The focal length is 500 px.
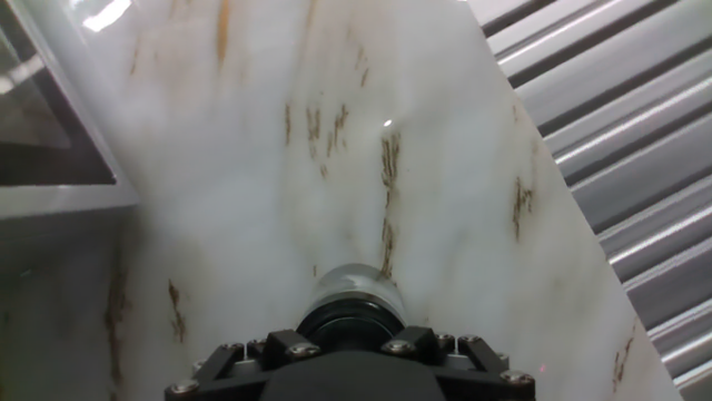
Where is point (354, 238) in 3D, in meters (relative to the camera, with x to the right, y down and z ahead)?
(-0.004, 0.031, 0.357)

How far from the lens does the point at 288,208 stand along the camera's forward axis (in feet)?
1.169

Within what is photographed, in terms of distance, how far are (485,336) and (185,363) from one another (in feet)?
0.705

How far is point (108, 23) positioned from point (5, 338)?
23.6 centimetres

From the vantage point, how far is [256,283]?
14.12 inches

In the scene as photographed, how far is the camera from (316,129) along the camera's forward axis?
13.90 inches

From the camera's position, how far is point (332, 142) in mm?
353

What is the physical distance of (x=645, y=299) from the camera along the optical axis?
359 mm

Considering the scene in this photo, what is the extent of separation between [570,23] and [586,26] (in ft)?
0.038

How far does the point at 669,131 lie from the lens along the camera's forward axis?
35.3 centimetres

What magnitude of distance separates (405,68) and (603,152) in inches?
5.92

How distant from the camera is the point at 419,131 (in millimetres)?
352

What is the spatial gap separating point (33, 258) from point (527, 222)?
12.82 inches

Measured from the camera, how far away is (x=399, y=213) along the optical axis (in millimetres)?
355

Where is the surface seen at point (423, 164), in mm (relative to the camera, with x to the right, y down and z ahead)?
(45, -22, 353)

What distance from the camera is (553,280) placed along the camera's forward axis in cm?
35.5

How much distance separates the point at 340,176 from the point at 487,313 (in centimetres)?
14.2

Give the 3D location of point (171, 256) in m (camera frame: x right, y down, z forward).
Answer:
(-0.133, 0.043, 0.359)
